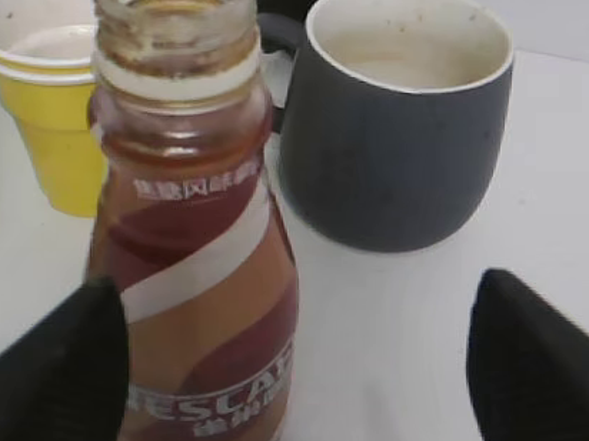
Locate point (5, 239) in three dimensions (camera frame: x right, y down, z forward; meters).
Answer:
(-0.114, 0.007, 0.282)

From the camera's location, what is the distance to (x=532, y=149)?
0.34m

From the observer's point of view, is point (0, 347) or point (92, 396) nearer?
point (92, 396)

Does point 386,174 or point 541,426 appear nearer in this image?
point 541,426

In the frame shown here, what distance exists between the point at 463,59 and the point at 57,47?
16.3cm

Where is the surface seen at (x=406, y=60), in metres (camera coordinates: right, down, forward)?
(0.048, -0.069, 0.296)

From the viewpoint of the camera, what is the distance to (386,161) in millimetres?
246

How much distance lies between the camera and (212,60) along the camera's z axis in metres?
0.12

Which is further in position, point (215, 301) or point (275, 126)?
point (275, 126)

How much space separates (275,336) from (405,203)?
0.337ft

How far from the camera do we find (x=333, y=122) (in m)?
0.25

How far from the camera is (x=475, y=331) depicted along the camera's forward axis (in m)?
0.12

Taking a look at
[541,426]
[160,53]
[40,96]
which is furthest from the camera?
[40,96]

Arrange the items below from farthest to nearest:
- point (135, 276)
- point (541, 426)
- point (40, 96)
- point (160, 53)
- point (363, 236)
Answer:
point (363, 236), point (40, 96), point (135, 276), point (160, 53), point (541, 426)

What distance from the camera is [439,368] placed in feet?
0.83

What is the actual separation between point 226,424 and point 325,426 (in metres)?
0.06

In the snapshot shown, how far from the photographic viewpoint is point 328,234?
0.943 feet

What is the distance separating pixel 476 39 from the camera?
269mm

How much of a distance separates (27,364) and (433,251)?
21.9cm

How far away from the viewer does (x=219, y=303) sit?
157 millimetres

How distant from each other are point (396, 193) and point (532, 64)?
182mm

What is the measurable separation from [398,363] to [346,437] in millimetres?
34

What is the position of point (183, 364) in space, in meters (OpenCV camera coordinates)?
(-0.025, 0.033, 0.165)
